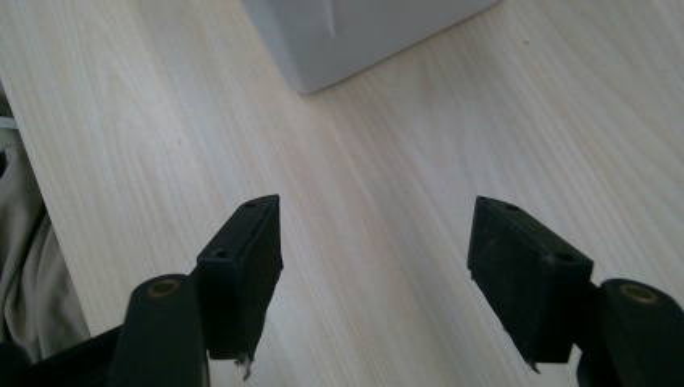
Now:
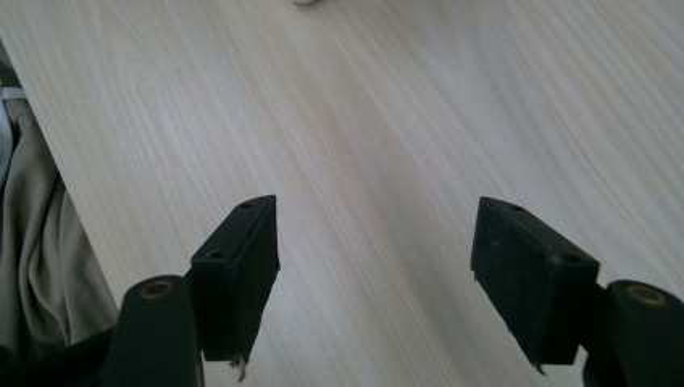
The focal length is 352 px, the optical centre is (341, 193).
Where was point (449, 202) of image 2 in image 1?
[424, 292]
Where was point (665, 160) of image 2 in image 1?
[615, 270]
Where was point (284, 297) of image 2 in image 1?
[264, 370]
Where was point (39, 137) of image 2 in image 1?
[25, 171]
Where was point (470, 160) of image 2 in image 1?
[446, 254]
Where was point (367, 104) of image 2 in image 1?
[356, 192]
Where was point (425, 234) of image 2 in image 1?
[399, 320]
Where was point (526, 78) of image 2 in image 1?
[502, 183]
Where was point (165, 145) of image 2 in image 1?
[160, 213]
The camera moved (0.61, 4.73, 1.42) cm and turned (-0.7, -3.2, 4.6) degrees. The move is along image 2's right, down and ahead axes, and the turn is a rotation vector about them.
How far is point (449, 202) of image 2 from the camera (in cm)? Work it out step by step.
Match in image 1: (424, 292)
Lens distortion: small
With the camera's turn undone = (424, 292) rotated by (0.7, 3.2, -4.6) degrees = (452, 281)
Disparity in y = 281 - 202 = 79 px
Pixels from centre = 281 - 193 = 88 px
Depth = (focal length * move down - pixels from centre * move ahead) / disparity = (352 * 4.73 - 88 * 1.42) / 79 = (1664.96 - 124.96) / 79 = 1540 / 79 = 19.5 cm
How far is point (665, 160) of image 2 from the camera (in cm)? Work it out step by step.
Match in image 1: (615, 270)
Lens distortion: small
With the camera's turn undone = (615, 270) rotated by (0.7, 3.2, -4.6) degrees = (653, 245)
Disparity in y = 245 - 160 = 85 px
Pixels from centre = 245 - 193 = 52 px
Depth = (focal length * move down - pixels from centre * move ahead) / disparity = (352 * 4.73 - 52 * 1.42) / 85 = (1664.96 - 73.84) / 85 = 1591.12 / 85 = 18.7 cm
